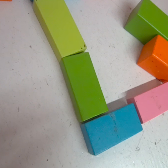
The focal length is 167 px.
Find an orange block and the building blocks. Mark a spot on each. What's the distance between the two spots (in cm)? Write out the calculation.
Orange block: pixel (166, 59), depth ≈ 18.8 cm
Building blocks: pixel (83, 84), depth ≈ 16.1 cm
Gap across the image ≈ 9.6 cm
Depth gap = 18.8 - 16.1 = 2.7 cm
Total distance = √(gap across the image² + depth gap²) = √(9.6² + 2.7²) = 10.0 cm
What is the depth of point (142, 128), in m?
0.174
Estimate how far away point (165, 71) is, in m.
0.195
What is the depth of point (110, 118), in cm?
16.3
